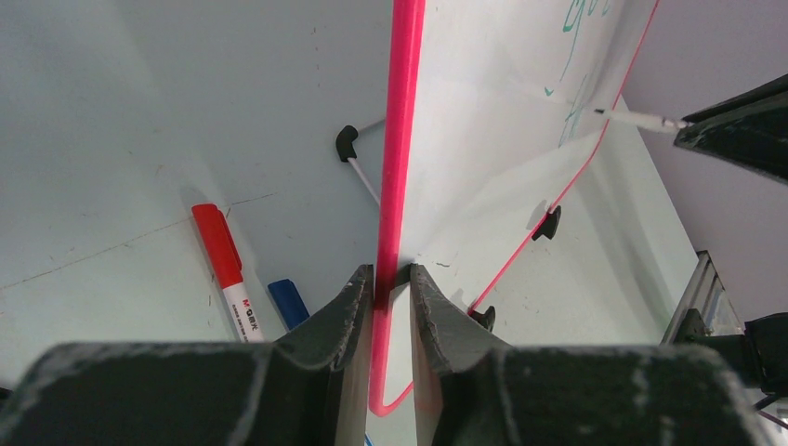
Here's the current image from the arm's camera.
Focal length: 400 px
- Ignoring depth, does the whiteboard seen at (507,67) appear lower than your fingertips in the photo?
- No.
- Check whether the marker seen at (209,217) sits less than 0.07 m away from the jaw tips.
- No.
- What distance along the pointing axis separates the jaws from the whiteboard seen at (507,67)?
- 0.053 m.
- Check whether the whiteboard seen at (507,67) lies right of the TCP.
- Yes.
